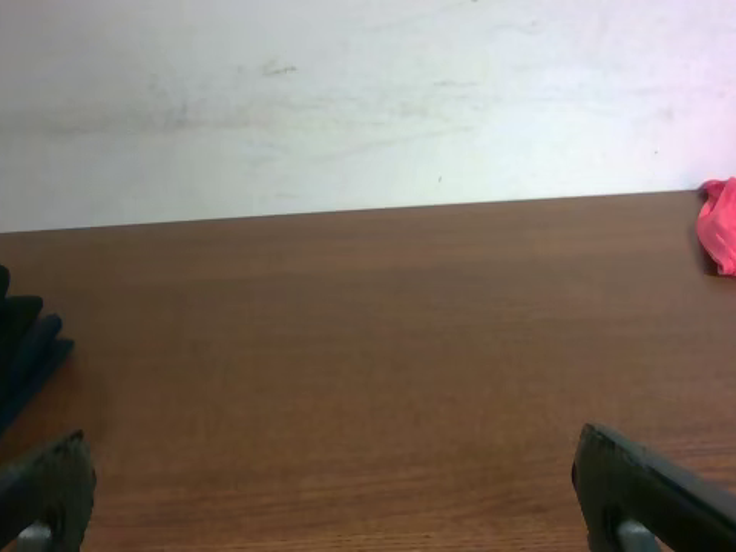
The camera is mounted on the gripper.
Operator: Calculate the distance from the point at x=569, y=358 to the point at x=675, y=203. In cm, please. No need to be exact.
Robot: approximately 36 cm
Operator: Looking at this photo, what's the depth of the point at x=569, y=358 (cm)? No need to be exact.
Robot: approximately 38 cm
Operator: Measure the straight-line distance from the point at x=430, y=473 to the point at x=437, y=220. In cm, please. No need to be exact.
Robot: approximately 36 cm
